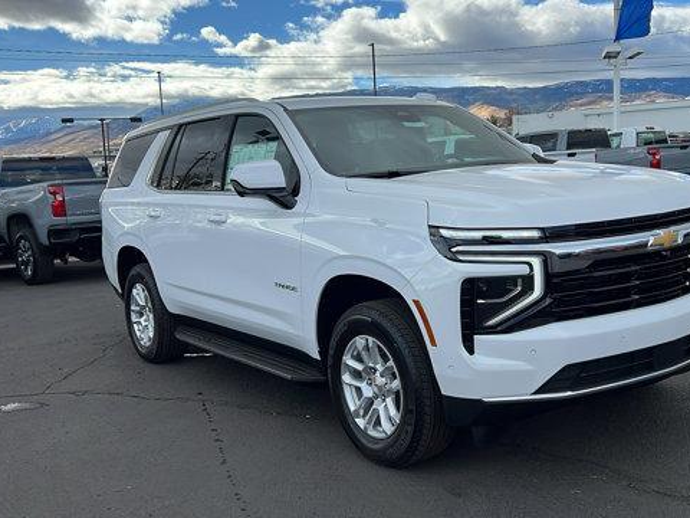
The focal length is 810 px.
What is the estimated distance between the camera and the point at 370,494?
12.4 feet

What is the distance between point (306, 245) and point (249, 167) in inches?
20.6

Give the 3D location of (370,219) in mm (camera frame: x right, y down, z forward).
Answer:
(123, -193, 3944)

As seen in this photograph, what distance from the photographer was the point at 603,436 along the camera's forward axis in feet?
14.1

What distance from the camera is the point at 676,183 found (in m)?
3.96

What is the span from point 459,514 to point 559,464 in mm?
746

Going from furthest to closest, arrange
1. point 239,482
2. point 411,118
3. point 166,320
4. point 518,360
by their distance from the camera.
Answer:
point 166,320
point 411,118
point 239,482
point 518,360

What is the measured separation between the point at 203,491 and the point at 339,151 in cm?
198

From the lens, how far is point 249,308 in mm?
4956

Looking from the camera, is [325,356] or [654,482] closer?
[654,482]

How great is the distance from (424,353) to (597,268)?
86 cm

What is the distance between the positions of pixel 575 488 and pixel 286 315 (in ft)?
5.94

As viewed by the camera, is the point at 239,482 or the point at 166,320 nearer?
the point at 239,482

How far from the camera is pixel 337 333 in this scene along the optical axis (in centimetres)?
417

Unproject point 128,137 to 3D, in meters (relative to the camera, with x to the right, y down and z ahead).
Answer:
(-1.89, -1.06, 7.16)

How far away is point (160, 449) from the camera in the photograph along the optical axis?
4.56 metres

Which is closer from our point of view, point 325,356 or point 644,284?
point 644,284

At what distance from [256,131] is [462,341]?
2279mm

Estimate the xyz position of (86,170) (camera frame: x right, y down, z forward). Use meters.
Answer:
(-4.25, -1.46, 13.49)

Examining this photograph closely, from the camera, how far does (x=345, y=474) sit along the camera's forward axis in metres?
4.04

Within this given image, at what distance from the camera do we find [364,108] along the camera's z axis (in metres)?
5.13

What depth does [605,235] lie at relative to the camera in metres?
3.51

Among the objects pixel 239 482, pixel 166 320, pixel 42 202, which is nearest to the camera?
pixel 239 482
